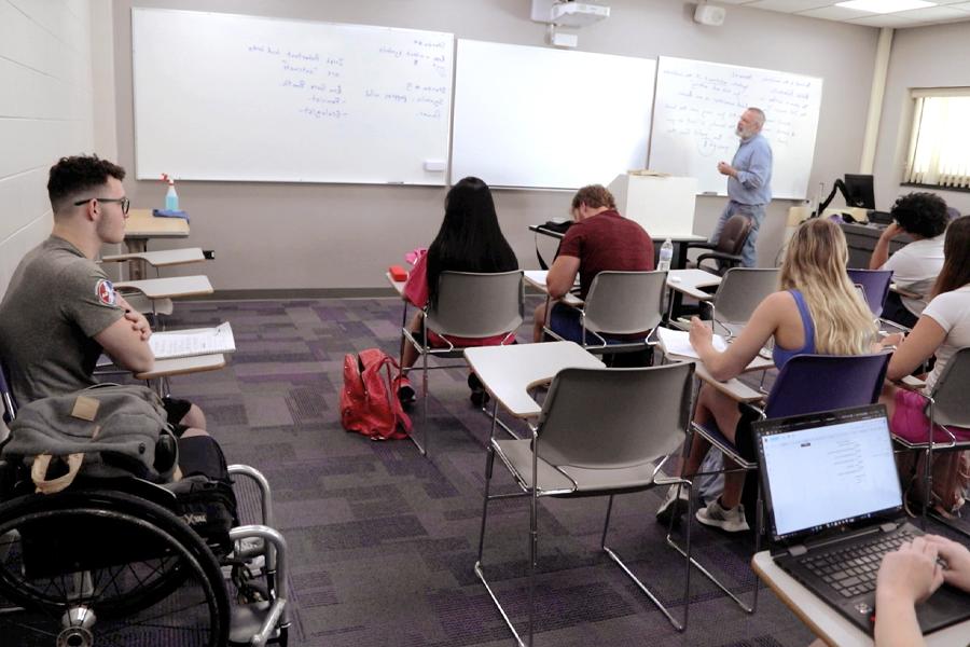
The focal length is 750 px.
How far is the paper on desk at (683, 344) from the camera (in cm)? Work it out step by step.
Edges: (657, 337), (726, 346)
True span: about 24.2 cm
Span in pixels = sqrt((726 - 657)^2 + (346 - 337)^2) = 70 px
Depth = focal length * true span / span in pixels = 750 * 24.2 / 70 = 259.3 cm
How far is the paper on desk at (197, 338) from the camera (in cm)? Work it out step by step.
Edges: (150, 348), (233, 336)
True span: about 24.9 cm
Span in pixels = sqrt((233 - 150)^2 + (348 - 336)^2) = 84 px
Depth = focal length * true span / span in pixels = 750 * 24.9 / 84 = 222.3 cm
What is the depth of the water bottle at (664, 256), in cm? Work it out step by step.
Edges: (668, 237), (663, 271)
True span: about 20.3 cm
Span in pixels = sqrt((668 - 663)^2 + (271 - 237)^2) = 34 px
Depth = focal length * true span / span in pixels = 750 * 20.3 / 34 = 447.8 cm
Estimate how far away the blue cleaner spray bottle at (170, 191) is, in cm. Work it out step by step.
Edges: (169, 175), (170, 213)
True span: about 24.3 cm
Span in pixels = sqrt((170 - 169)^2 + (213 - 175)^2) = 38 px
Depth = focal length * true span / span in pixels = 750 * 24.3 / 38 = 479.6 cm
